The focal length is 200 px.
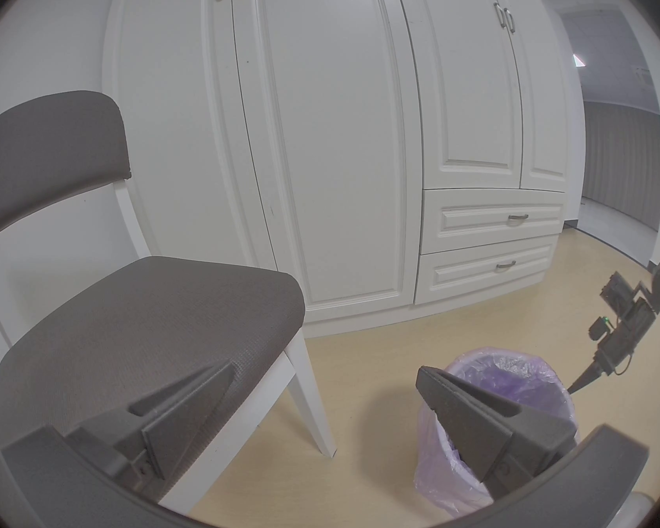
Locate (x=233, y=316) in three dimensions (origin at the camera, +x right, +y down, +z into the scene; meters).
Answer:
(-0.070, 0.038, 0.137)

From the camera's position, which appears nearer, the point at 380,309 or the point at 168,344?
the point at 168,344

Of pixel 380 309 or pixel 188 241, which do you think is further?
pixel 380 309

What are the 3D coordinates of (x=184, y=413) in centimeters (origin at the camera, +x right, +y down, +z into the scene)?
(-5.1, 5.3, 5.1)

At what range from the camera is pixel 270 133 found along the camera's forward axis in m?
0.38

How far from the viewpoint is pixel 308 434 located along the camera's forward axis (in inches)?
15.11

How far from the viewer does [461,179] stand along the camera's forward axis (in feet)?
1.55

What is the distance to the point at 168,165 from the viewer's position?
1.212 ft

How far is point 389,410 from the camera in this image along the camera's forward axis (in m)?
0.42

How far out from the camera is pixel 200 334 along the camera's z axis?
4.86 inches

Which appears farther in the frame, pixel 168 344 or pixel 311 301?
pixel 311 301

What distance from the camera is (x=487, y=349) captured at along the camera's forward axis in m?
0.26

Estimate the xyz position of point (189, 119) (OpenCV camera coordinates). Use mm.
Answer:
(-310, -325, 335)

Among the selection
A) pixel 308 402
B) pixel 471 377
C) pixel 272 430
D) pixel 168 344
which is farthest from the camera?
pixel 272 430

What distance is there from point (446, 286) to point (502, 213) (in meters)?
0.31

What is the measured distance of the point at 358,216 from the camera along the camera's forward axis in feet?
1.62

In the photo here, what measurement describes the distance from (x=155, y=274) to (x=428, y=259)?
633mm

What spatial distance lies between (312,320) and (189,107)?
2.144 feet

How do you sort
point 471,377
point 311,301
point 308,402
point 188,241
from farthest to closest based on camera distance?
point 311,301 > point 188,241 > point 471,377 > point 308,402

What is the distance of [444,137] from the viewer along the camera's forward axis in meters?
0.42

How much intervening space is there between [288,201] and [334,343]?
46.2 cm

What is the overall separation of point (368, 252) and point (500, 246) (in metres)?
0.49

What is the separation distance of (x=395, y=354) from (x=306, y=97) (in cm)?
70.9
